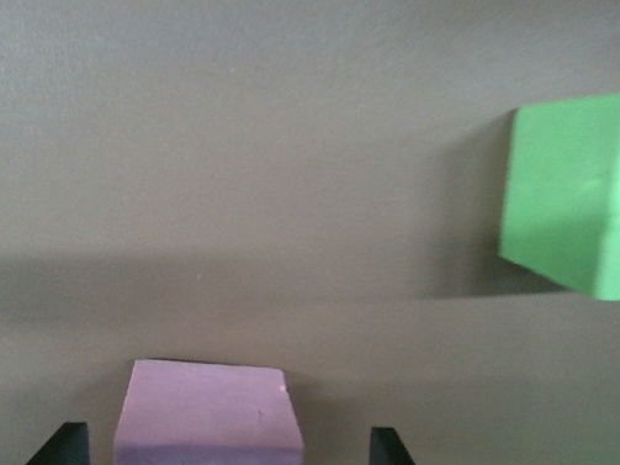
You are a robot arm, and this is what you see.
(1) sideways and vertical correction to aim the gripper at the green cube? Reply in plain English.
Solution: The gripper is lined up with the green cube once it moves 10.9cm to the right and 8.8cm up.
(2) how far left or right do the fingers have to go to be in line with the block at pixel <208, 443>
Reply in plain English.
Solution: The TCP must translate sideways to align with the block at pixel <208, 443>, by 0.6cm to the left.
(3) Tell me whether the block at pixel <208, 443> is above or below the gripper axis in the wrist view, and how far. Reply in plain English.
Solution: For the arm to point straight at the block at pixel <208, 443>, its up/down shift in the gripper's own frame is 0.8cm up.
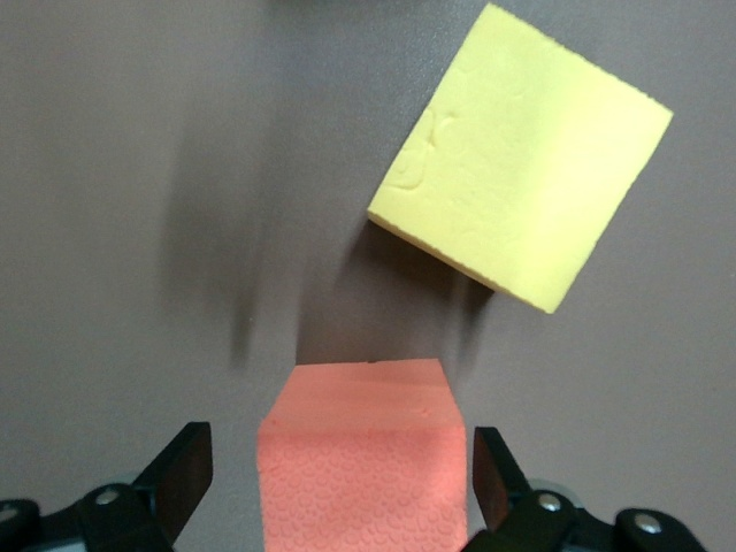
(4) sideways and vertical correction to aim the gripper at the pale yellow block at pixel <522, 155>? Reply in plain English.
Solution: The gripper is lined up with the pale yellow block at pixel <522, 155> once it moves 5.1cm to the right and 9.9cm up.
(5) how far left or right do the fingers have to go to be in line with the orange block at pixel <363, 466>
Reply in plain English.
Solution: The TCP must translate sideways to align with the orange block at pixel <363, 466>, by 0.8cm to the right.
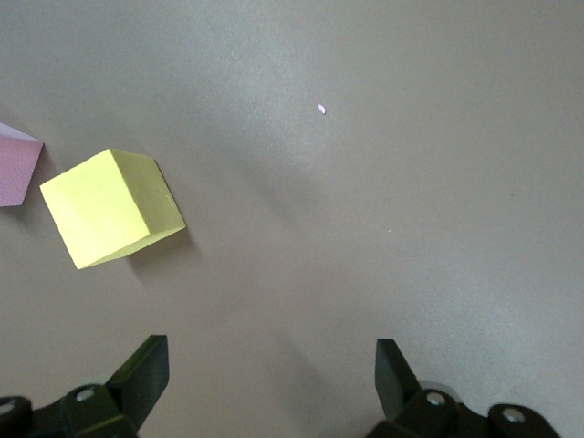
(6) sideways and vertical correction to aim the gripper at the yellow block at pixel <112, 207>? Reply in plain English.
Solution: The gripper is lined up with the yellow block at pixel <112, 207> once it moves 11.1cm to the left and 6.6cm up.
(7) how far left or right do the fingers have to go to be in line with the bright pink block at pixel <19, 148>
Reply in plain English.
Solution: The TCP must translate sideways to align with the bright pink block at pixel <19, 148>, by 20.9cm to the left.
